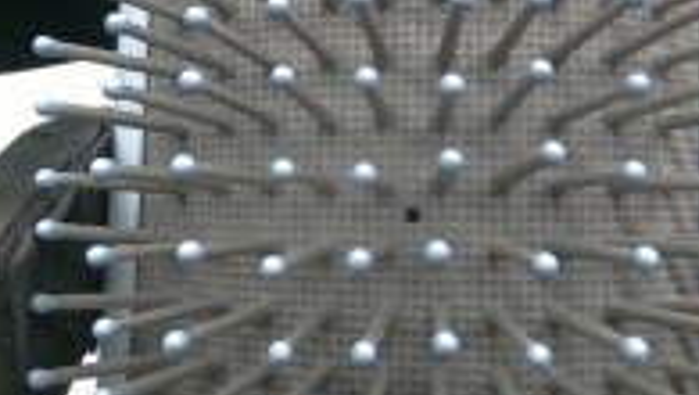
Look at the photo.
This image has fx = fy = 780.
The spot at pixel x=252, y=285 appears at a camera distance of 8.8 cm.
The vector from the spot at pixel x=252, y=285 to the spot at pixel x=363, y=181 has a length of 1.7 cm.
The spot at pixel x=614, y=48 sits 8.4 cm from the camera.
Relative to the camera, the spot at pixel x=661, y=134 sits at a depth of 8.6 cm.
